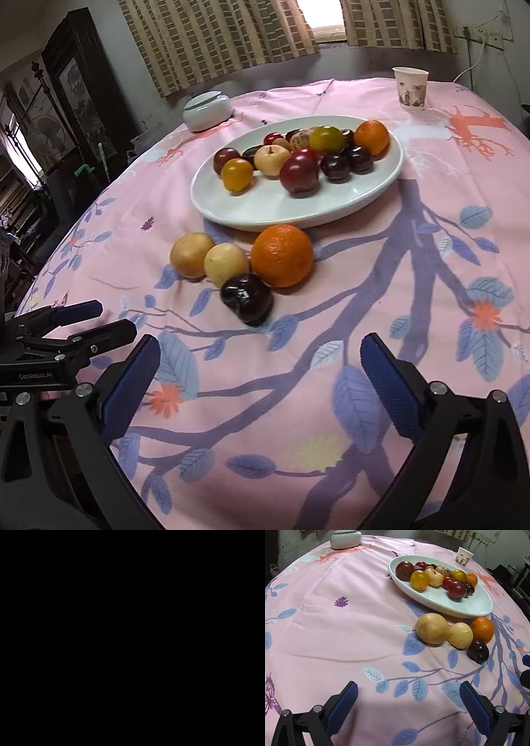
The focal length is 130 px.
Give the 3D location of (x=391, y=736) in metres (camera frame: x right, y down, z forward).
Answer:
(-0.008, 0.090, 0.094)

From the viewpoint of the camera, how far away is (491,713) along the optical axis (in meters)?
0.056

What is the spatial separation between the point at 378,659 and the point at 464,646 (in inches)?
4.62

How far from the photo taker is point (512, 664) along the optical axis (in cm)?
17.6

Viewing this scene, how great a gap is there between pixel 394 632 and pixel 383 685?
0.074 meters

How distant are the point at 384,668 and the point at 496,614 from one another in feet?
1.064

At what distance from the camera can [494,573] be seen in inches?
36.81

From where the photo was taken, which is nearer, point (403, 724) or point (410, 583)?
point (403, 724)

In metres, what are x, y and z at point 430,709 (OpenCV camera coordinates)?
(0.033, 0.074, 0.117)

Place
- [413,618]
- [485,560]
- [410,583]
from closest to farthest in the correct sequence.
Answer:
[413,618]
[410,583]
[485,560]

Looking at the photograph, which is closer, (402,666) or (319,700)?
(319,700)

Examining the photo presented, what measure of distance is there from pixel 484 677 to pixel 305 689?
230mm

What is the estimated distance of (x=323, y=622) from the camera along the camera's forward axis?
0.168 meters

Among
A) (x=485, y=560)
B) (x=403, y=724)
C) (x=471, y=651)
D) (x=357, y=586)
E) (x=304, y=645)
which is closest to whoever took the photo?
(x=403, y=724)

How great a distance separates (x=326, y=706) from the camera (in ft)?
0.233

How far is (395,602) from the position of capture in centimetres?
21.6

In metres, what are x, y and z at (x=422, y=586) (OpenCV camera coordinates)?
(0.046, -0.099, 0.230)

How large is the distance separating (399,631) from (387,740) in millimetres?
134

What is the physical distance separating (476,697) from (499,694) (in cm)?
11.4

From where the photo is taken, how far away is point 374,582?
0.250 m

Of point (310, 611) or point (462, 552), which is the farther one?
point (462, 552)

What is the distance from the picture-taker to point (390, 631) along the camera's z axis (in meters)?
0.175

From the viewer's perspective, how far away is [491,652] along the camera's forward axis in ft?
0.605
